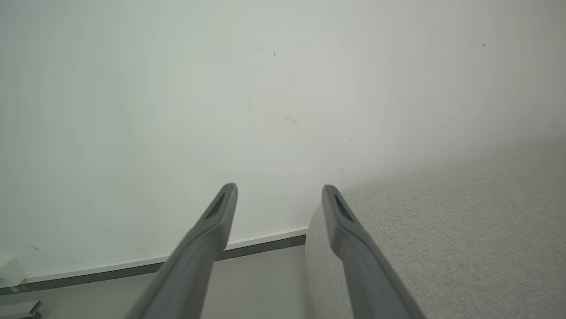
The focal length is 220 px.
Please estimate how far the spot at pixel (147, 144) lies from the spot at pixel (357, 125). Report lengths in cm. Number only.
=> 56.3
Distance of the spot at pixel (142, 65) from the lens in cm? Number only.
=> 48.7
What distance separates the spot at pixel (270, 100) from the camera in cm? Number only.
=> 54.7
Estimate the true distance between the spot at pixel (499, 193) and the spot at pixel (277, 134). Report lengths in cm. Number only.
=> 45.4
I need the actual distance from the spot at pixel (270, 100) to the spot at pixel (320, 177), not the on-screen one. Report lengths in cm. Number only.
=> 26.4
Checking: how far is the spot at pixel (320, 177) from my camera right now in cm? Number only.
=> 65.3
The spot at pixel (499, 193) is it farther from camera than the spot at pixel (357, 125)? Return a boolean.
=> False
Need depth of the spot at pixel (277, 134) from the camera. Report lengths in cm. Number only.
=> 58.5
